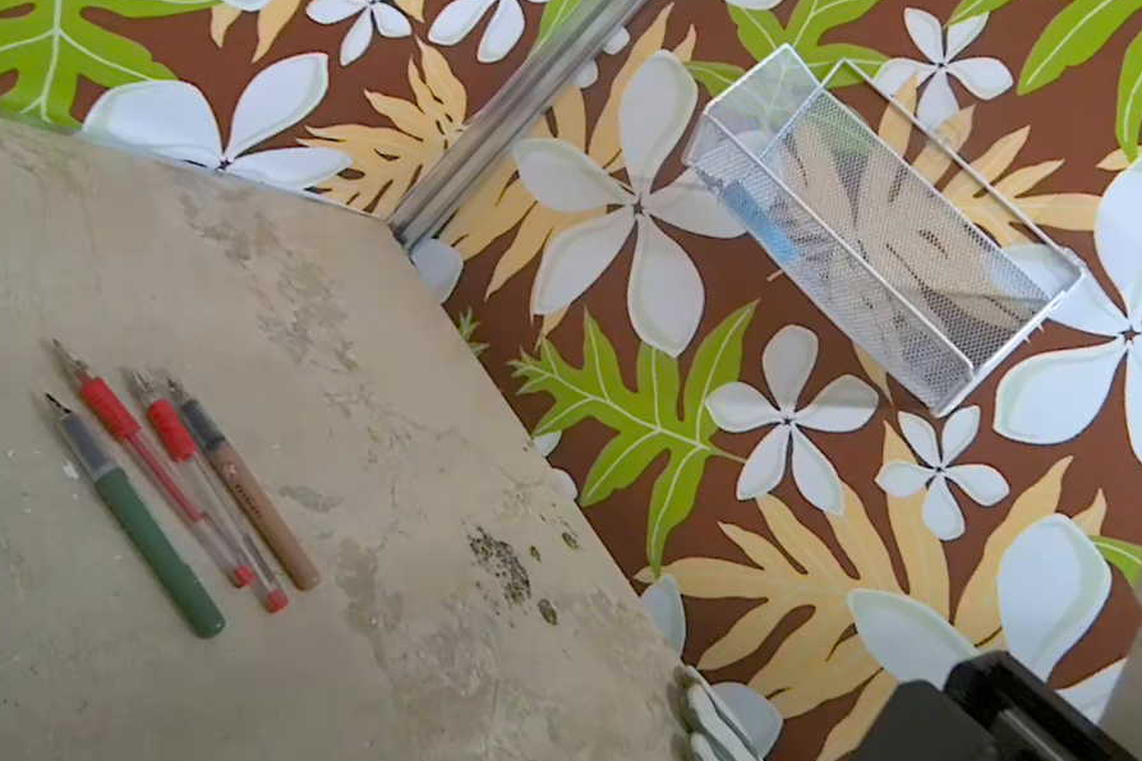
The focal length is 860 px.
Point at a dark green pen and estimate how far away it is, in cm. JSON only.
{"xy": [111, 482], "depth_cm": 36.6}
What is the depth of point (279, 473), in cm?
46.5
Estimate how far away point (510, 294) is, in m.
0.855
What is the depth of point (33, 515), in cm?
33.8
